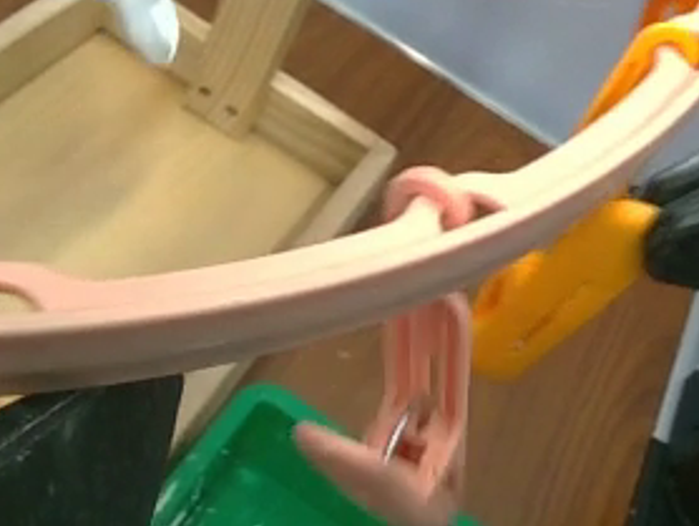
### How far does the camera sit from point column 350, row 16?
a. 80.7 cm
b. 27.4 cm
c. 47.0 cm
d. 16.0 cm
a

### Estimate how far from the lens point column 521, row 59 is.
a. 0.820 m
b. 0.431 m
a

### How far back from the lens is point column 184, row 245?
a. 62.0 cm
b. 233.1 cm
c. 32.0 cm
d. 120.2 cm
a

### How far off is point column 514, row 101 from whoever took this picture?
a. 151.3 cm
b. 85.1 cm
b

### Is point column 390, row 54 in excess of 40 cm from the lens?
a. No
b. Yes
b

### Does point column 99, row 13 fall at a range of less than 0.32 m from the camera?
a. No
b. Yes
a

